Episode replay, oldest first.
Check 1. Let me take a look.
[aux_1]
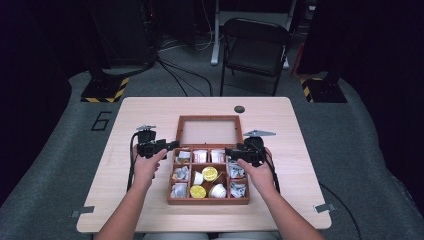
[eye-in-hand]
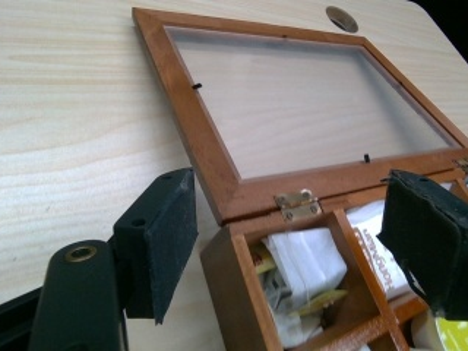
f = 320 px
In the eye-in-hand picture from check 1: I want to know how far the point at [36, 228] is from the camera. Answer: 6.6 inches
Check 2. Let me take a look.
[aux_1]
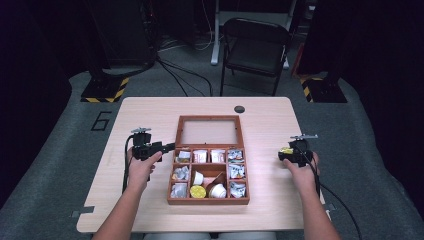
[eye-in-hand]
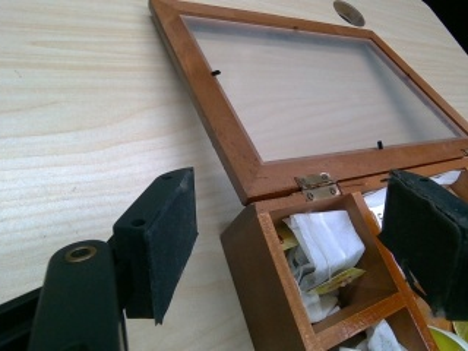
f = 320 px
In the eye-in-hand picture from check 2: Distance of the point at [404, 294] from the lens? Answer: 6.0 inches
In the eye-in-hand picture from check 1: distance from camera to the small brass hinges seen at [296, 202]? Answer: 6.5 inches
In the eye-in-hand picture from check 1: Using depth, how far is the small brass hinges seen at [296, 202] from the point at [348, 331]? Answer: 2.6 inches
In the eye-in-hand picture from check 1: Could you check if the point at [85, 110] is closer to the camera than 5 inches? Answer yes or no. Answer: no
